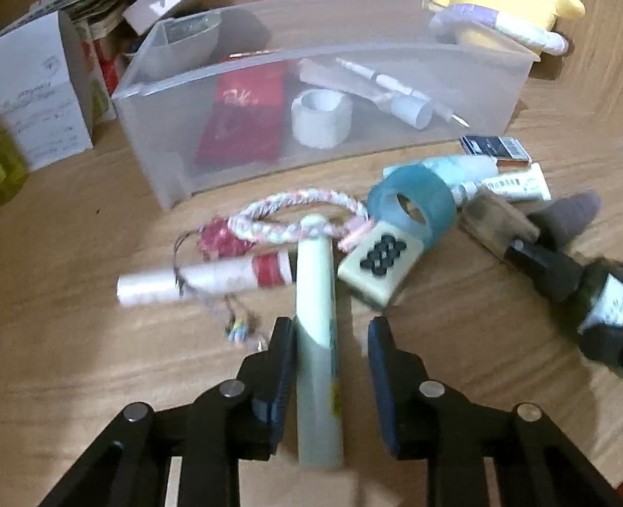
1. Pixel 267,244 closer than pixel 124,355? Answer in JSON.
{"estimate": false}
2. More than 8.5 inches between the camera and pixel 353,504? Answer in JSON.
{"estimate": false}
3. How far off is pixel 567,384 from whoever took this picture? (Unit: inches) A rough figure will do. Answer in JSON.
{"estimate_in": 4}
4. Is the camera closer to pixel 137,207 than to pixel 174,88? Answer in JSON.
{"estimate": false}
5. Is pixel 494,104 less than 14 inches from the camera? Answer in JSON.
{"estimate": true}
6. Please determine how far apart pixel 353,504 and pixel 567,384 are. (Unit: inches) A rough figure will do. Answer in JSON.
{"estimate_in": 4}
